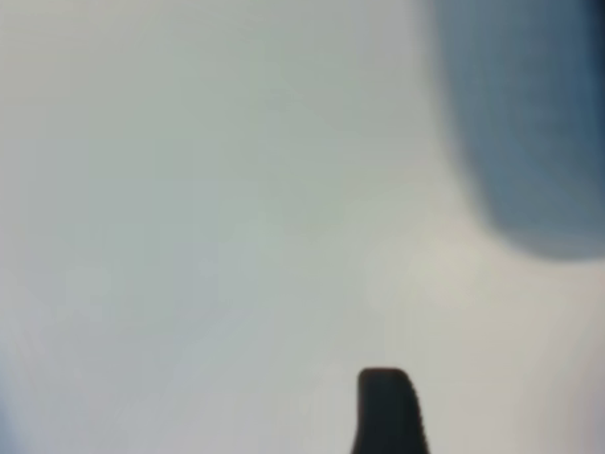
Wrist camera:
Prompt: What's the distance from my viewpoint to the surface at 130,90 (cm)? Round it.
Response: 21 centimeters

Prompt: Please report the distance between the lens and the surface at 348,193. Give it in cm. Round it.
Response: 23 centimeters

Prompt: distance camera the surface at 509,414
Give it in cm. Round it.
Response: 27 centimeters

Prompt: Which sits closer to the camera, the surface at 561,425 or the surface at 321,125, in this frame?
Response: the surface at 321,125

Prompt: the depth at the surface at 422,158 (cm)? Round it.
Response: 23 centimeters

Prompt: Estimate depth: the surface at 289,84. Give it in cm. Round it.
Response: 21 centimeters

